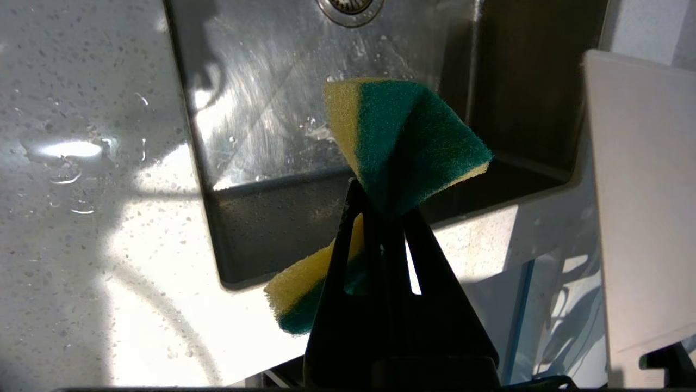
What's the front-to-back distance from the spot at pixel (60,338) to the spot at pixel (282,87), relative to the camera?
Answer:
23.0 centimetres
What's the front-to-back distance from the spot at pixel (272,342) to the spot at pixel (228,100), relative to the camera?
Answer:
11.7 centimetres
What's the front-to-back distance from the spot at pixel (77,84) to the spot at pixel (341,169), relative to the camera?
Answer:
35.0 centimetres
